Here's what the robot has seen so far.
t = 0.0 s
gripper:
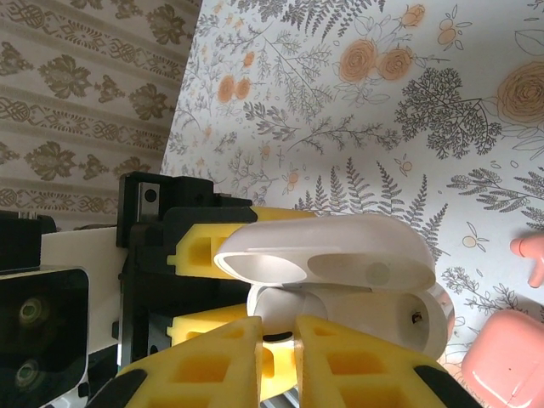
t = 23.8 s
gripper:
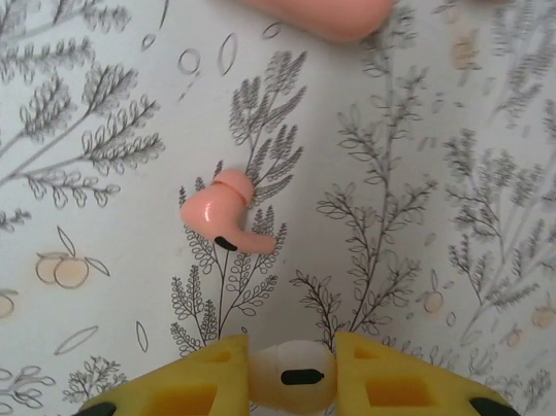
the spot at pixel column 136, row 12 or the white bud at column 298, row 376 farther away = spot at pixel column 136, row 12
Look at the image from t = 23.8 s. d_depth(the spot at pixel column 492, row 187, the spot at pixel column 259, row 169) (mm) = 31
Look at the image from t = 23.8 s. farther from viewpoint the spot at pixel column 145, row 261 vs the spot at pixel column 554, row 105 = spot at pixel column 554, row 105
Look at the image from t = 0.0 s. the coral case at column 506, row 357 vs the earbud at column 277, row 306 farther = coral case
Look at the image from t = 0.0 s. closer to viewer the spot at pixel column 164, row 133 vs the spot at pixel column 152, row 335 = spot at pixel column 152, row 335
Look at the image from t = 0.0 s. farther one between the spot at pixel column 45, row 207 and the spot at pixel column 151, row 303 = spot at pixel column 45, row 207
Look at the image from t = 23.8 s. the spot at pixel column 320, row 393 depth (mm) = 83
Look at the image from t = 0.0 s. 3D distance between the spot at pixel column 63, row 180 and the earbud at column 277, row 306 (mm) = 608
